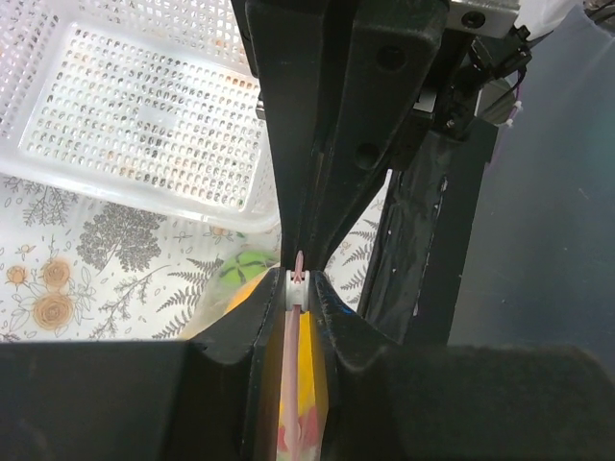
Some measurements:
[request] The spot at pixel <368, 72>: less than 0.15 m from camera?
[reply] Yes
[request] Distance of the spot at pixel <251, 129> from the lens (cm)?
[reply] 48.7 cm
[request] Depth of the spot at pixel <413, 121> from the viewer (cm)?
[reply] 14.5 cm
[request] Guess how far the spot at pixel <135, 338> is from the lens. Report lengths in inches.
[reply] 17.3 in
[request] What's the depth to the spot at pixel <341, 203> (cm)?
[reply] 13.5 cm
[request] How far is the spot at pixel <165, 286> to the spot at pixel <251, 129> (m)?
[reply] 0.223 m
